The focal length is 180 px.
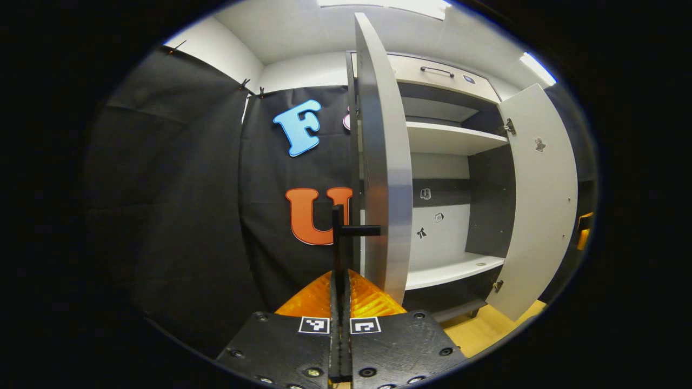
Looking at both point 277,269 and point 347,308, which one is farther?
point 277,269

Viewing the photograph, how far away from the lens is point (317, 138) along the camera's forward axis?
2.565ft

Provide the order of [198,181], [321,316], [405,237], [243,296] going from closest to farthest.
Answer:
[321,316] → [405,237] → [198,181] → [243,296]

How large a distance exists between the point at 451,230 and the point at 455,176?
0.740 ft

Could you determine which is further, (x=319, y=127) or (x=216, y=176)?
(x=319, y=127)

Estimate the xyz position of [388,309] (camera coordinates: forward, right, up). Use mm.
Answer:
(77, 25, -73)

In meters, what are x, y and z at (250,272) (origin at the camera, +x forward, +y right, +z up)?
(0.775, -0.522, -0.474)

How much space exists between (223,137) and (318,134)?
19.34 inches

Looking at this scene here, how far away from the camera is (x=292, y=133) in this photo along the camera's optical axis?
0.784 m

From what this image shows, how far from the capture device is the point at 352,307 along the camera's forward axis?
0.268ft

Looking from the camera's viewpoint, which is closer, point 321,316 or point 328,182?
point 321,316

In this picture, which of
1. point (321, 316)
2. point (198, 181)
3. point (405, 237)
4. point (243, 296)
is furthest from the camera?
point (243, 296)

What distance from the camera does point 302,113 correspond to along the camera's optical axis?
0.792 m

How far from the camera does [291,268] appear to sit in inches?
29.97

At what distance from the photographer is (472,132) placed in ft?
0.985

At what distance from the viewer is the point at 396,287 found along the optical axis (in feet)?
0.372

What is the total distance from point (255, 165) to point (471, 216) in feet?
3.272

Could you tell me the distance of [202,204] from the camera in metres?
0.560

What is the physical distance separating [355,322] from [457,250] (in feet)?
2.197

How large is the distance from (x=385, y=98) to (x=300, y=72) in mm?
1228

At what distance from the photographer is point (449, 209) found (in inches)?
21.40

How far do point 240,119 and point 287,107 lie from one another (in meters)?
0.284

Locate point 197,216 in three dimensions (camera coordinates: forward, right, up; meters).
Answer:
(0.526, -0.616, -0.092)
